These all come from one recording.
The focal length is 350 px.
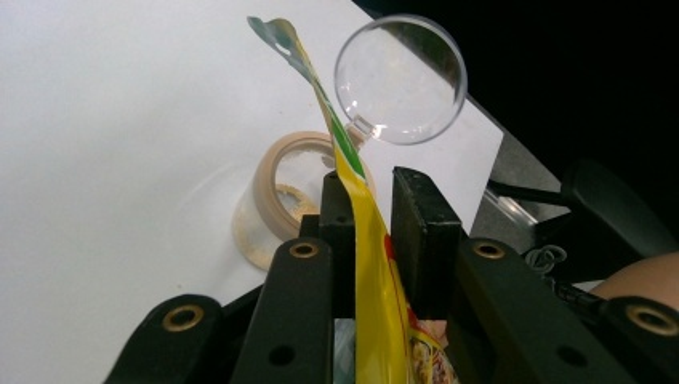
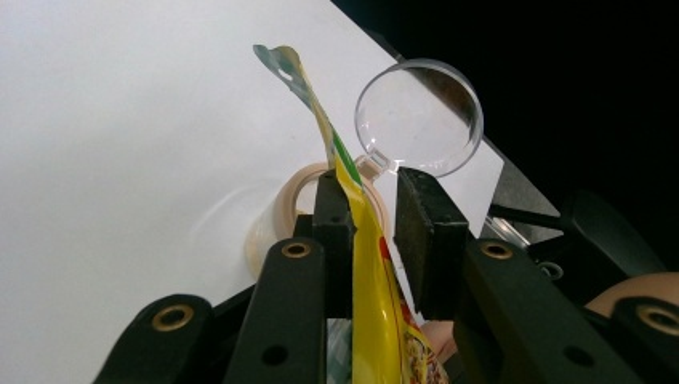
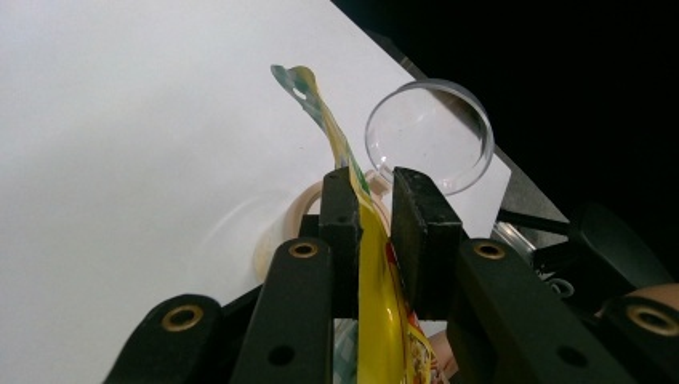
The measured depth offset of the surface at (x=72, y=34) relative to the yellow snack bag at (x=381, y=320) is 20.8 cm.
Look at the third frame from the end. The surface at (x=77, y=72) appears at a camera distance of 27.5 cm.
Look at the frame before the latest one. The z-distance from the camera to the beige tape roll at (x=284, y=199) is 21.6 cm.
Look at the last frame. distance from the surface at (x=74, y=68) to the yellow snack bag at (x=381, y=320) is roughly 33.1 cm
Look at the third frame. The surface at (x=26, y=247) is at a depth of 22.6 cm.
